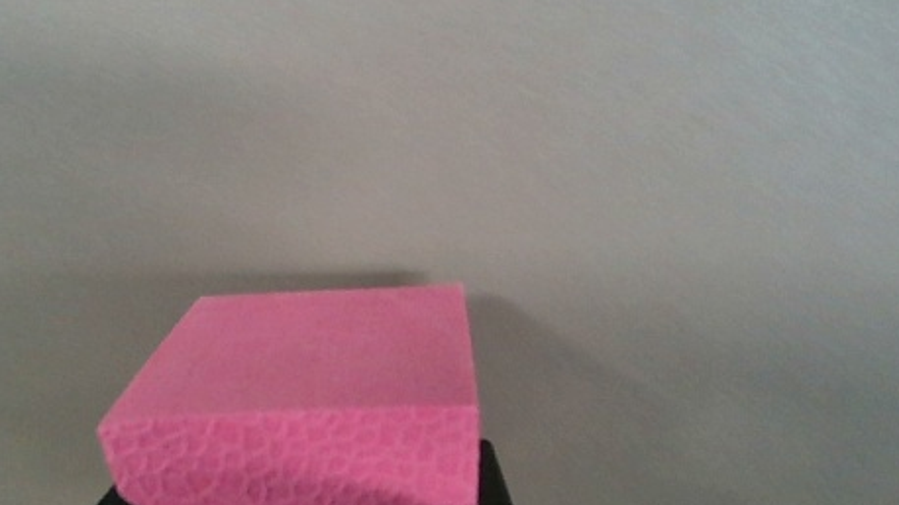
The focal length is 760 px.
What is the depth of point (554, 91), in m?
0.177
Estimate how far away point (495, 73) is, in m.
0.178
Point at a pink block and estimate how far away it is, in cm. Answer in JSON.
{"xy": [293, 439], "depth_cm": 11.8}
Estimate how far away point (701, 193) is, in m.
0.178
